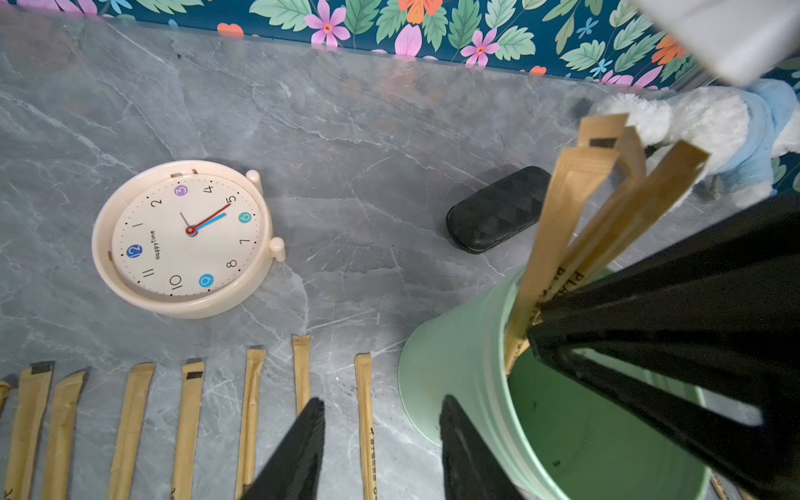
- the black case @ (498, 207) fingertip range: 25.7 cm
- fingertips → the clock: 21.8 cm
